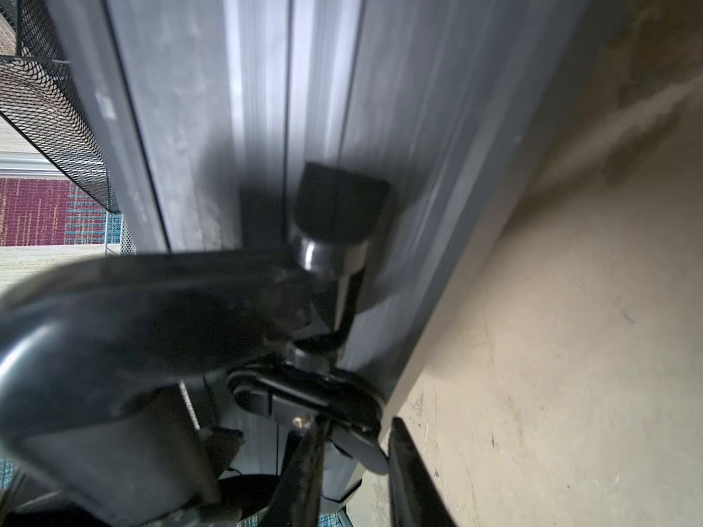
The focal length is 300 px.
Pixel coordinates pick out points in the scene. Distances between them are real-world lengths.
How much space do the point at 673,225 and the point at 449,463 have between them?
0.726 feet

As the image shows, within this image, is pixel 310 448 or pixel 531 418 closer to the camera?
pixel 310 448

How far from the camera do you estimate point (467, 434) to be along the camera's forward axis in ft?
0.730

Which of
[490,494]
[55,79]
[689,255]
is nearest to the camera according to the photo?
[689,255]

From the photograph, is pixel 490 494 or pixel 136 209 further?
pixel 490 494

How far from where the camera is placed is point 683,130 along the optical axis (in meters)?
0.103

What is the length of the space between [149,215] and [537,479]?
0.722 ft

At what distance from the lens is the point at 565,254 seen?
0.145 metres

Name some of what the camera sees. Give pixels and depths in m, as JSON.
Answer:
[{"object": "black latch", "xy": [303, 396], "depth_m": 0.097}]

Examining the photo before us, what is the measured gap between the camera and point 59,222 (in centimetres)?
60.4

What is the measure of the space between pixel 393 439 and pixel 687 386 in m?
0.113

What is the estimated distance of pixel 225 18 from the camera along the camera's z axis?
0.045 m

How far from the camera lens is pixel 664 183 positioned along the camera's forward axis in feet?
0.355

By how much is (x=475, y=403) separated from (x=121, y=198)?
229 millimetres

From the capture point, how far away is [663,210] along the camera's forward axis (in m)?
0.109

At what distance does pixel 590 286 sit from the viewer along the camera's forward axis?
0.135 m

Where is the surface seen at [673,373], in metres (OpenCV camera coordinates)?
(0.121, 0.038, 0.109)

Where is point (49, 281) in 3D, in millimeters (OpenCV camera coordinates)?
(-43, 2, 42)
